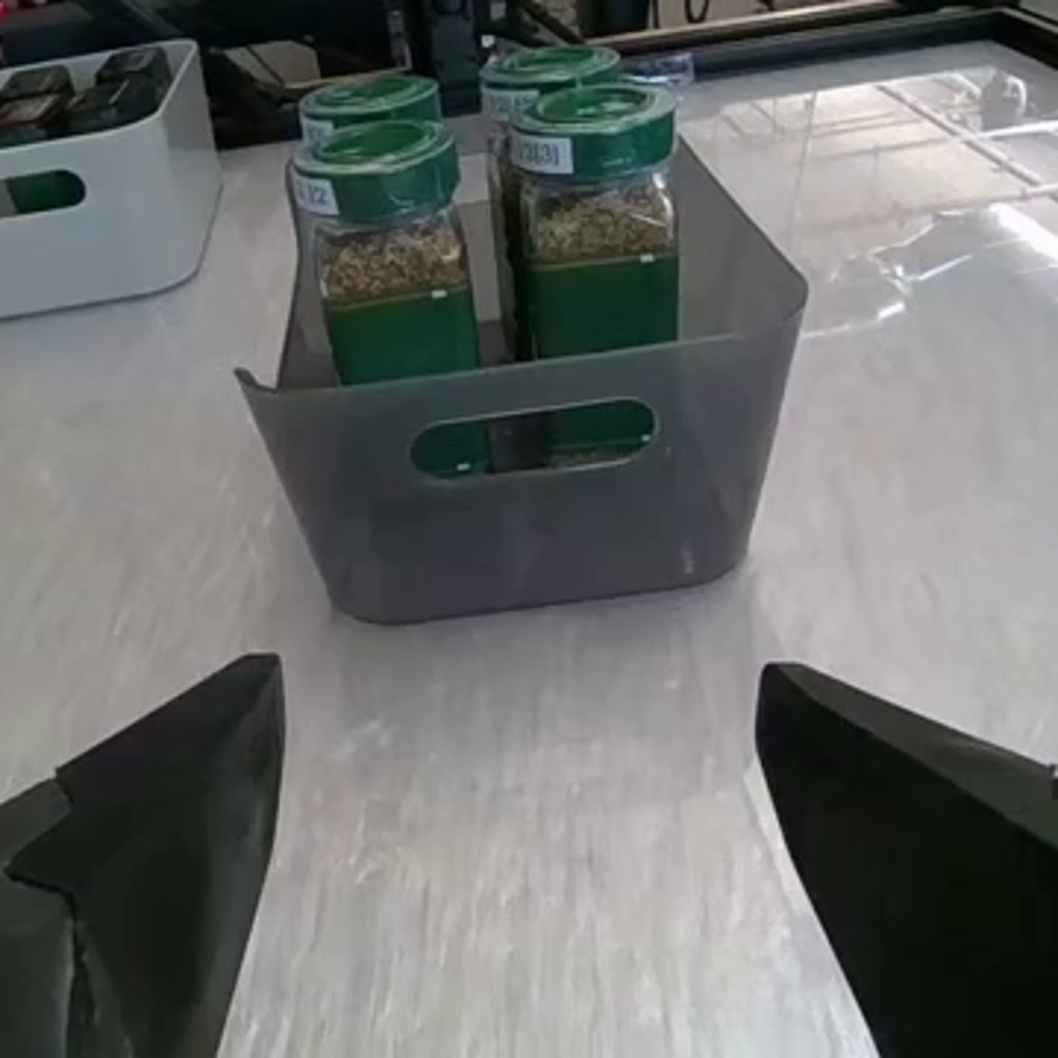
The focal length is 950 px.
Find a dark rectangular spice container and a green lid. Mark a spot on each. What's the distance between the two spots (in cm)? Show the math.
Dark rectangular spice container: at (436, 548), depth ~ 25.4 cm
Green lid: at (592, 130), depth ~ 24.8 cm
Difference across the image ~ 11.7 cm
Depth difference = 25.4 - 24.8 = 0.6 cm
Straight-line distance = sqrt(difference across the image**2 + depth difference**2) = sqrt(11.7**2 + 0.6**2) = 11.7 cm
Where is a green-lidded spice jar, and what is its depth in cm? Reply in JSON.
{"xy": [371, 177], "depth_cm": 24.7}
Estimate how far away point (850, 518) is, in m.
0.276
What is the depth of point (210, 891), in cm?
8.1
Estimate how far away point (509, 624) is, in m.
0.260
